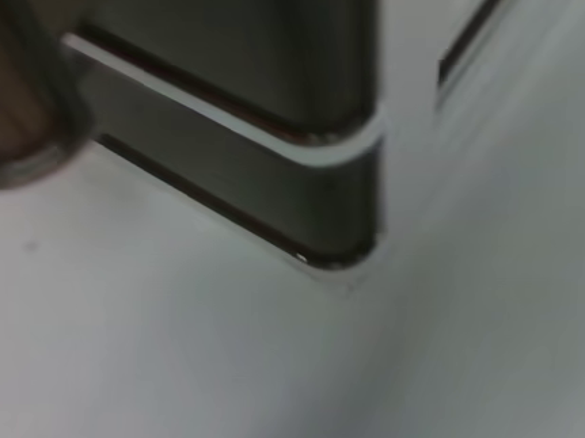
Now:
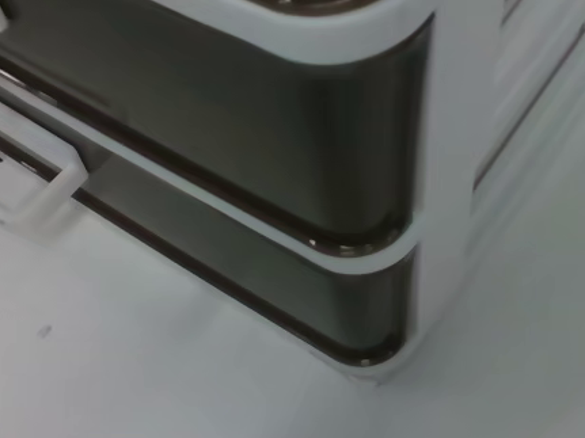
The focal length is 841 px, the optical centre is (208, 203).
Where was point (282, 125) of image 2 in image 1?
[244, 2]
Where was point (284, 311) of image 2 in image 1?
[258, 218]
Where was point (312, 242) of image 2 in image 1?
[279, 132]
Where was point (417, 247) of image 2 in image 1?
[382, 139]
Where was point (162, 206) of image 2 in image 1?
[136, 114]
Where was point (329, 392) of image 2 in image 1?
[302, 297]
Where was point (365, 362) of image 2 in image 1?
[336, 265]
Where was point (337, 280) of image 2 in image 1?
[303, 173]
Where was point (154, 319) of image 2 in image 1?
[132, 231]
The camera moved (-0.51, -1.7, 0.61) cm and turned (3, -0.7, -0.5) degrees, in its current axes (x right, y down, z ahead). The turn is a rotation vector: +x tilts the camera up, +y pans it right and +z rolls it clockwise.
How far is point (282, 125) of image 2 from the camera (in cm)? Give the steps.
In image 1: (244, 2)
Lens distortion: small
Corrected for the turn = (244, 2) rotated by (-3, 0.7, 0.5) degrees = (255, 48)
Parallax in y = 48 − 125 = -77 px
Pixels from centre = 48 − 203 = -155 px
Depth = (focal length × move down − pixels from centre × move ahead) ÷ parallax = (841 × (-1.7) − (-155) × 0.61) ÷ (-77) = (-1429.7 − (-94.55)) ÷ (-77) = -1335.15 ÷ (-77) = 17.3 cm
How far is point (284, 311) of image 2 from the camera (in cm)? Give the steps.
In image 1: (258, 218)
Lens distortion: small
Corrected for the turn = (258, 218) rotated by (-3, 0.7, 0.5) degrees = (268, 263)
Parallax in y = 263 − 311 = -48 px
Pixels from centre = 263 − 203 = 60 px
Depth = (focal length × move down − pixels from centre × move ahead) ÷ parallax = (841 × (-1.7) − 60 × 0.61) ÷ (-48) = (-1429.7 − 36.6) ÷ (-48) = -1466.3 ÷ (-48) = 30.5 cm
